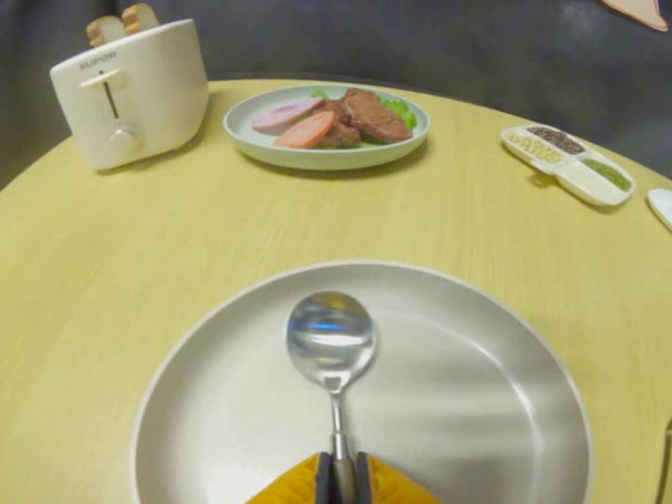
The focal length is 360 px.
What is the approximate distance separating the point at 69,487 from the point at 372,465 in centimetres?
18.1

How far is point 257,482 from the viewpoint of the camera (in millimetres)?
130

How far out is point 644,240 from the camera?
11.11 inches

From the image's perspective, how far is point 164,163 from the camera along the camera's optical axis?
352 millimetres

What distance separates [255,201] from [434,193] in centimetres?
15.1

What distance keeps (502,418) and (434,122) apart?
15.89 inches

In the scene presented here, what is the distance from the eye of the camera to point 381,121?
1.181ft

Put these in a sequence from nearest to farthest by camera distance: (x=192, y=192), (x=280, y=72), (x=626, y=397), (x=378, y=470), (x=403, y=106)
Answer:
(x=378, y=470) < (x=626, y=397) < (x=192, y=192) < (x=403, y=106) < (x=280, y=72)

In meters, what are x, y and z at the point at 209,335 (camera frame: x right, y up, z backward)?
(-0.064, -0.045, -0.170)

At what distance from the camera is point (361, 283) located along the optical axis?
0.20 meters

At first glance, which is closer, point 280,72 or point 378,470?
point 378,470

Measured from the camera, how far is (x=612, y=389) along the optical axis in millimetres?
167

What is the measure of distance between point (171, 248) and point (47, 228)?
180 mm

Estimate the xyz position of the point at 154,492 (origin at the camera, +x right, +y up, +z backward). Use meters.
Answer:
(-0.084, -0.114, -0.110)

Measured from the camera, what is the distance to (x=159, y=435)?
0.13 m

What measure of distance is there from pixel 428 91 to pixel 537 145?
0.28 metres

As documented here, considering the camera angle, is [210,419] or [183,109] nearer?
[210,419]

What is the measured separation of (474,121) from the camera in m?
0.45

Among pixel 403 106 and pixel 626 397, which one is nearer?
pixel 626 397

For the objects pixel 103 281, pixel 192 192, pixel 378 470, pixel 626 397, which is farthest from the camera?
pixel 192 192

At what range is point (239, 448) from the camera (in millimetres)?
142

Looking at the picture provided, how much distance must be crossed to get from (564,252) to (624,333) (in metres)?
0.09

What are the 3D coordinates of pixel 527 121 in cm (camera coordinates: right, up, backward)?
(28.8, 25.2, -48.0)
